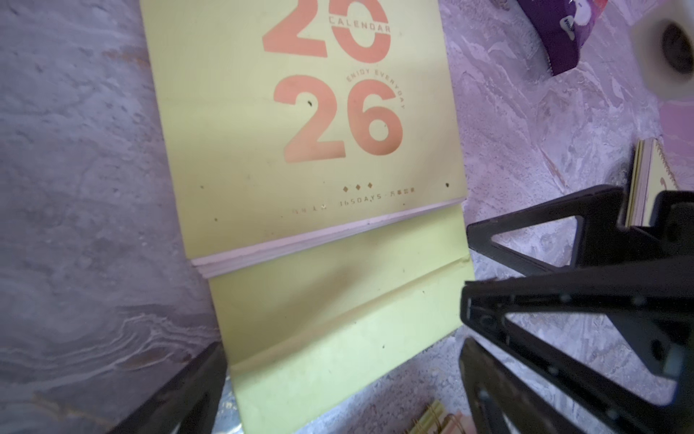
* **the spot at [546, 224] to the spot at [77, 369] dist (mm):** 305
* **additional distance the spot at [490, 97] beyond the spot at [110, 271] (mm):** 101
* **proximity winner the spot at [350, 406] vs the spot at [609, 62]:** spot at [350, 406]
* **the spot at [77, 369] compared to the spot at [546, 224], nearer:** spot at [77, 369]
